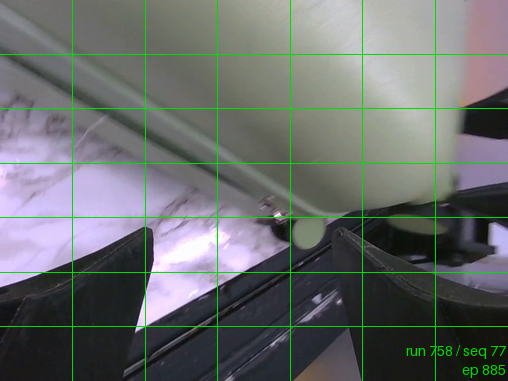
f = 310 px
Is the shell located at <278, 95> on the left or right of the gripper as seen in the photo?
Right
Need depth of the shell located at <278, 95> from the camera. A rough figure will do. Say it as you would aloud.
Fifteen centimetres
